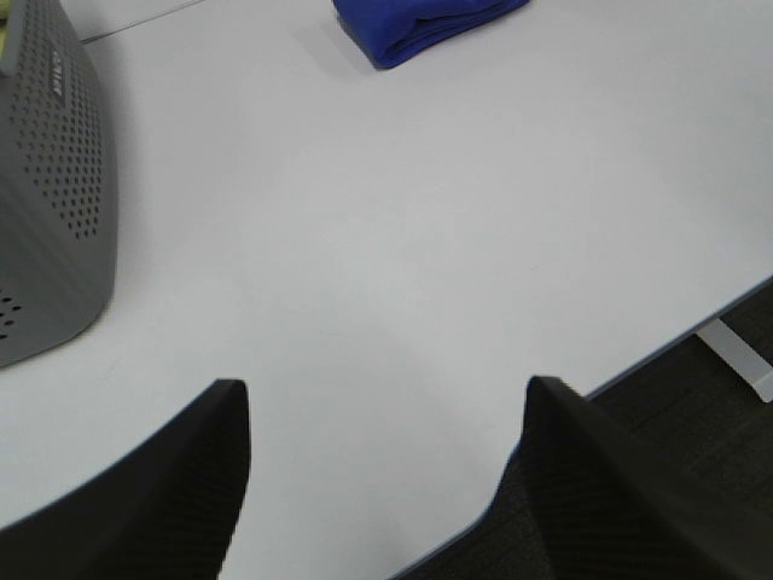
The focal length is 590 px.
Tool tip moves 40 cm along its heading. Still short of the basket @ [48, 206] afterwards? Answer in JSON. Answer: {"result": false}
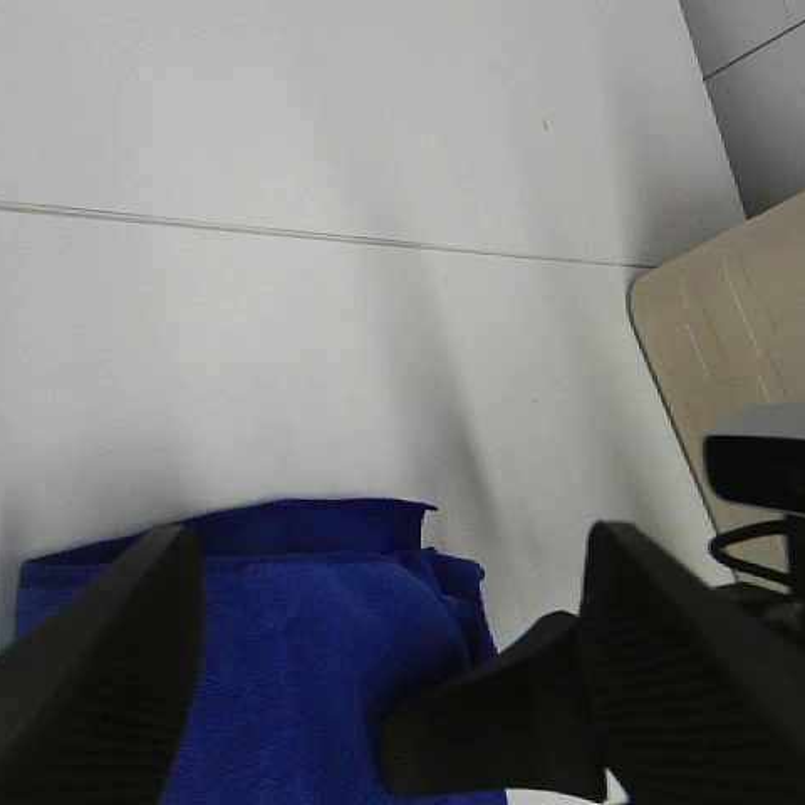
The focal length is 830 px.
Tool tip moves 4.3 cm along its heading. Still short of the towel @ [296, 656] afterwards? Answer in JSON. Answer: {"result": true}
